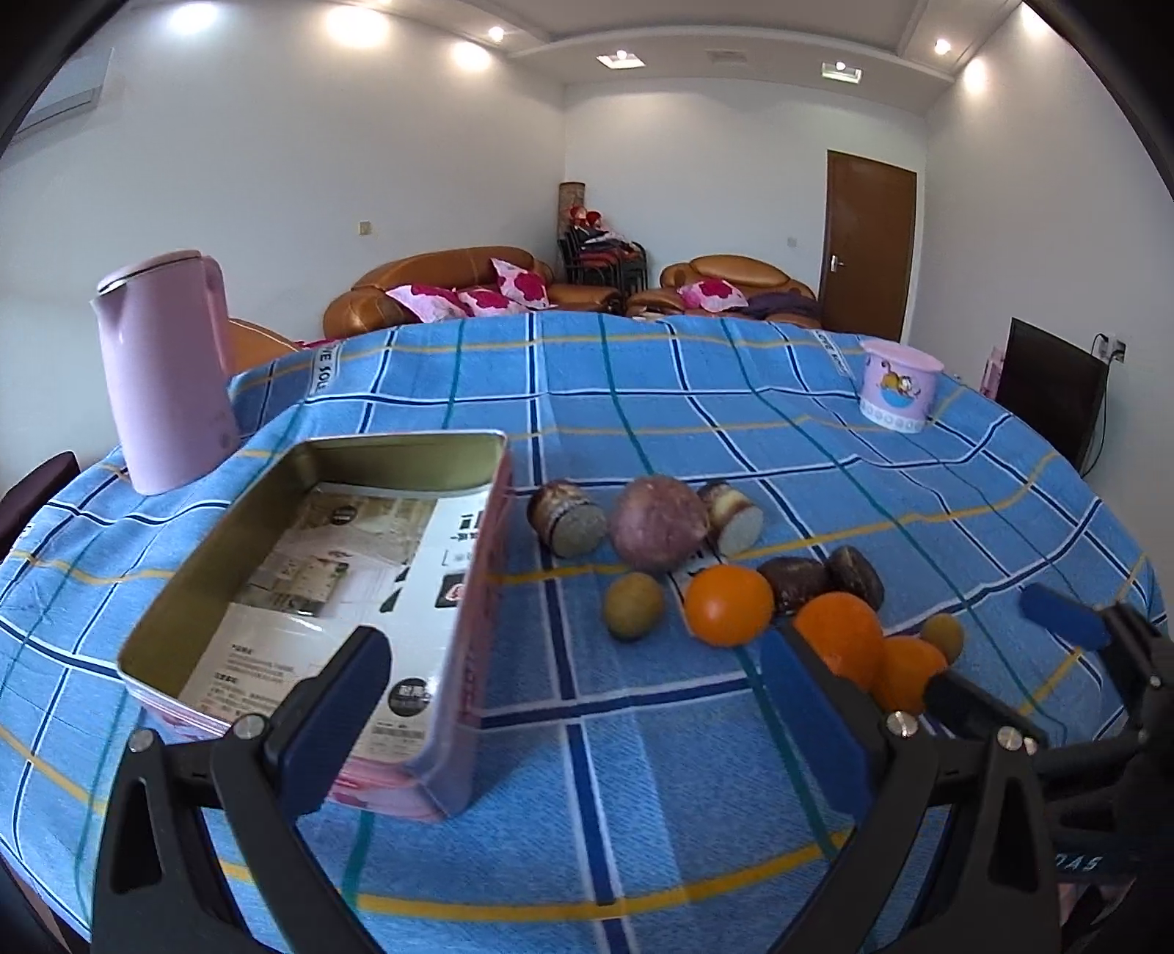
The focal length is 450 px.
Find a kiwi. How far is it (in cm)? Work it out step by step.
Position in the image: (633, 605)
Edges: (608, 630), (657, 582)
Apparent size = √((657 - 608)² + (630 - 582)²) = 69 px
Real size ≈ 2.9 cm
Depth = focal length × real size / apparent size = 450 × 2.9 / 69 = 18.9 cm
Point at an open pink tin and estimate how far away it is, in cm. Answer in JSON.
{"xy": [470, 586], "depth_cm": 15.6}
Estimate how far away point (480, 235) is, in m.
3.050
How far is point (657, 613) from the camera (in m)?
0.184
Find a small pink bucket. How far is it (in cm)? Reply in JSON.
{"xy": [899, 385], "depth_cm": 36.9}
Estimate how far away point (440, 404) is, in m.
0.402
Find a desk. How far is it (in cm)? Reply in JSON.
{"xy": [734, 411], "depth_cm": 40.2}
